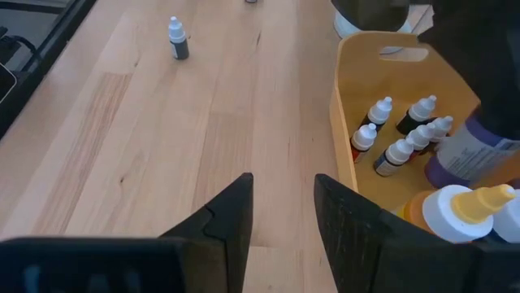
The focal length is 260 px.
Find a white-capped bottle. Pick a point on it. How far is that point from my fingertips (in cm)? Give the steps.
Where the fingertips would meet: at (287, 192), depth ≈ 10.9 cm
White-capped bottle: at (361, 141), depth ≈ 21.8 cm
Ahead = object depth - fingertip depth = 21.8 - 10.9 = 10.9 cm
Right of the fingertips ≈ 7.3 cm
Down from the fingertips ≈ -2.4 cm
Distance = sqrt(ahead^2 + right^2 + down^2) = sqrt(10.9^2 + 7.3^2 + (-2.4)^2) = 13.3 cm
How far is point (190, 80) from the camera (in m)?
0.29
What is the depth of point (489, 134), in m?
0.17
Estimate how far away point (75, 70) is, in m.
0.29
